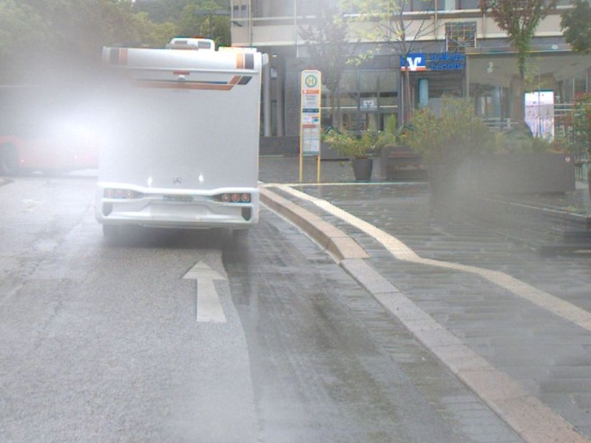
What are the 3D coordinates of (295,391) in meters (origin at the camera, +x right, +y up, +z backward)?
(0.00, -0.98, -7.33)

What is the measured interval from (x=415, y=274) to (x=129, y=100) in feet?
16.4

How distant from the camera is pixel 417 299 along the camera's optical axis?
1126 centimetres

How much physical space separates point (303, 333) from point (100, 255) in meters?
5.83

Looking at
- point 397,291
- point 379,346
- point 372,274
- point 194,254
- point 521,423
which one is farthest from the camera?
point 194,254

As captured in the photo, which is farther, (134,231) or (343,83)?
(343,83)

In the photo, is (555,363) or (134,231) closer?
(555,363)

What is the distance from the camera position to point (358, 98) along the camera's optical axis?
60.5 metres

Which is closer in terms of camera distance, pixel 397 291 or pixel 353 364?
pixel 353 364

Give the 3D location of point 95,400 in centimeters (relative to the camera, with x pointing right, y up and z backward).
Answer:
(-116, -99, -696)

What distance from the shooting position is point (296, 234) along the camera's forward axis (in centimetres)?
1912

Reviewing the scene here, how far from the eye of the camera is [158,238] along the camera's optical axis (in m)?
17.4

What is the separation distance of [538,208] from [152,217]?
6.16 m

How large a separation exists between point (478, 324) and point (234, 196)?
21.7 feet

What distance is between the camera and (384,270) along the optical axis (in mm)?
13649

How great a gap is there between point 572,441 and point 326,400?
1.50 m

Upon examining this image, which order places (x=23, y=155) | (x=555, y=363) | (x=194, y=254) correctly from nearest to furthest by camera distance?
(x=555, y=363), (x=194, y=254), (x=23, y=155)

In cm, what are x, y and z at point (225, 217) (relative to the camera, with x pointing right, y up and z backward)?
(-95, 6, -1606)

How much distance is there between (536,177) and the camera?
2267 cm

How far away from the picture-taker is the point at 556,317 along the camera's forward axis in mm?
10310

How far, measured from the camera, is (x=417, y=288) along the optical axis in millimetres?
12157

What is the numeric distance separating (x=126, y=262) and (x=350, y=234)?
13.3ft

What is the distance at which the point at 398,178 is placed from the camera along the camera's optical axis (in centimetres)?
3357
